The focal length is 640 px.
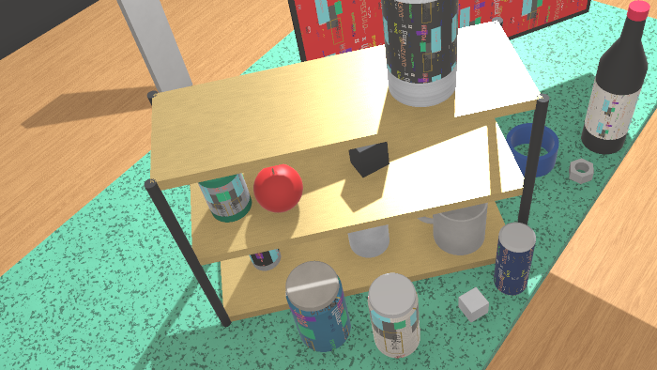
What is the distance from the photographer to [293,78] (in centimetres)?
86.5

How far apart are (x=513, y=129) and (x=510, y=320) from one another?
14.53 inches

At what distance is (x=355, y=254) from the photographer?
109.0cm

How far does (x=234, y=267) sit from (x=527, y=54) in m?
0.775

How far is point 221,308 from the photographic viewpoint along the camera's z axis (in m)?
1.013

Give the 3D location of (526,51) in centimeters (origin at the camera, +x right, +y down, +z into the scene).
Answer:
(43.1, -29.2, 137.8)

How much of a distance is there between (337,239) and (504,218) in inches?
11.62

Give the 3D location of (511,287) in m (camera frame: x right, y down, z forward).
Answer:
(0.286, 0.161, 1.000)

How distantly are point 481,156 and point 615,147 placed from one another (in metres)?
0.356

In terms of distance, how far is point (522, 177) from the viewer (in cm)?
92.6

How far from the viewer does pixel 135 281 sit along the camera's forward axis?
113.7 cm

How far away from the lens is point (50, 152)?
8.276 feet

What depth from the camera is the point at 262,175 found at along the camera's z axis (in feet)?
2.991

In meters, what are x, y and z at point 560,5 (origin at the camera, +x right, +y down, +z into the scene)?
(0.453, -0.350, 1.228)

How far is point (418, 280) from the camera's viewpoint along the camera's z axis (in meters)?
1.062

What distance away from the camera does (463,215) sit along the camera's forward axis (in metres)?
1.105
